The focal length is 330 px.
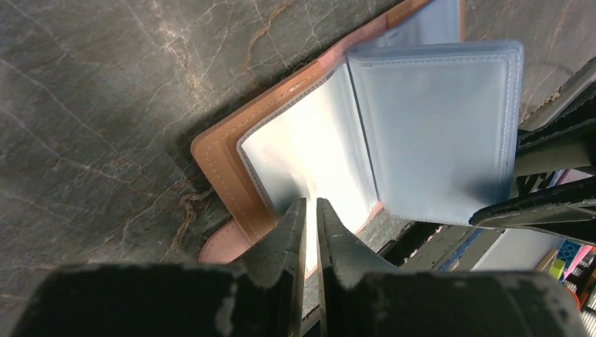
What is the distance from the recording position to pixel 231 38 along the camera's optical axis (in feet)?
0.361

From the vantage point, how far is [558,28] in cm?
27.4

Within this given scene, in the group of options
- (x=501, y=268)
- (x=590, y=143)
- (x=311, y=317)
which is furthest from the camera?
(x=501, y=268)

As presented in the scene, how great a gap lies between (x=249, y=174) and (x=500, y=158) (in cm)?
10.1

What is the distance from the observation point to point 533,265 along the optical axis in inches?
23.18

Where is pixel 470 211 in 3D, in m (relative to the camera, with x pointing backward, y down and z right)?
(-0.157, 0.021, 0.084)

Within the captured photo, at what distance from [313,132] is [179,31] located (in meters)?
0.062

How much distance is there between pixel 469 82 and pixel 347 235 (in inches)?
2.77

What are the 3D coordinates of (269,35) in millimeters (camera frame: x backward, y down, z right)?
(-118, -47, -10)

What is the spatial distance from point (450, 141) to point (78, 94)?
0.131 meters

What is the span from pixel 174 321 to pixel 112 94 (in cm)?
8.5

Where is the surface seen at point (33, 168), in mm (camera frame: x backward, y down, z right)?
(-92, 0, -70)

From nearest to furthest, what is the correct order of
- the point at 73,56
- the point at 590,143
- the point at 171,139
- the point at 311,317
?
the point at 73,56 < the point at 171,139 < the point at 590,143 < the point at 311,317

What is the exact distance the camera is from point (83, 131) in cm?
9.5

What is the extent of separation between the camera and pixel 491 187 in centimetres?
14.1

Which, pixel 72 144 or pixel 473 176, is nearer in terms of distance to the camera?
pixel 72 144

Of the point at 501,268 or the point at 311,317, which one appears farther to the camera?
the point at 501,268

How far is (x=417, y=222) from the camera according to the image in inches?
10.49

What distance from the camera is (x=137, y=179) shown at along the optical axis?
0.358 ft

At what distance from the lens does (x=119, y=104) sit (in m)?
0.098

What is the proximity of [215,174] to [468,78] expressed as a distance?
95 millimetres

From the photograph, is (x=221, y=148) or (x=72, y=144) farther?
(x=221, y=148)

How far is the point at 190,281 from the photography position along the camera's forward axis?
0.110ft
